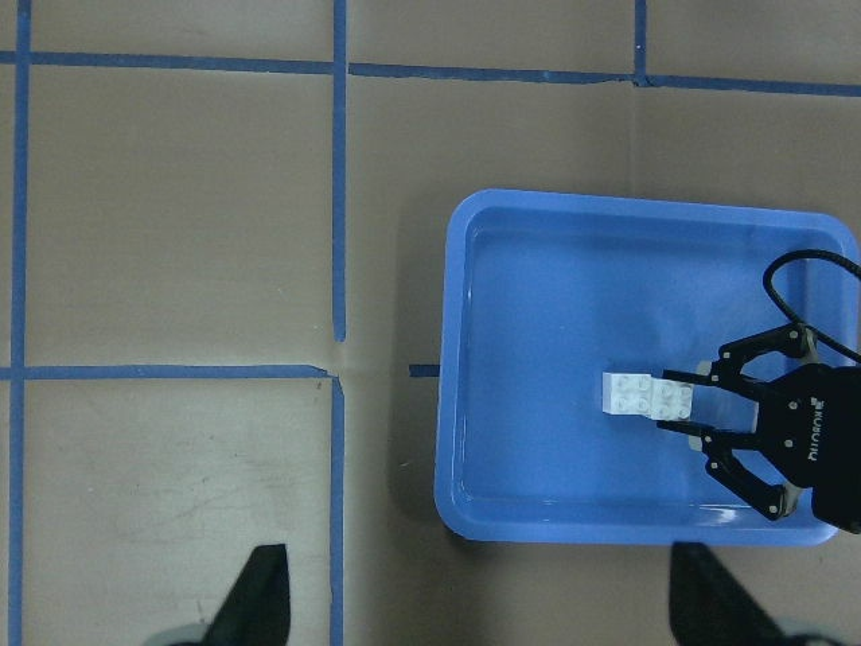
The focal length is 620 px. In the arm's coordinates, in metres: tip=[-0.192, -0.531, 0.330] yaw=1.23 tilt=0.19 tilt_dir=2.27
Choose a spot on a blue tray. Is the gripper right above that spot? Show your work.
Blue tray: at (569, 288)
Going straight down, the gripper lands at: (412, 421)
Gap right in the image ≈ 0.130 m
Gap up in the image ≈ 0.104 m
Image right, in the arm's axes = (cos(yaw), sin(yaw)) = (cos(1.23), sin(1.23)) = (0.334, 0.942)
Image up, in the arm's axes = (-sin(yaw), cos(yaw)) = (-0.942, 0.334)
Move = gap right × image right + gap up × image up = 0.130 × (0.334, 0.942) + 0.104 × (-0.942, 0.334) = (-0.055, 0.157) m
New position = tip + move = (-0.192, -0.531) + (-0.055, 0.157) = (-0.247, -0.374) m
Distance to move = √((-0.055)² + 0.157²) = 0.166 m
Lined up (within 0.02 m)? 0.166 ≥ 0.02, so no
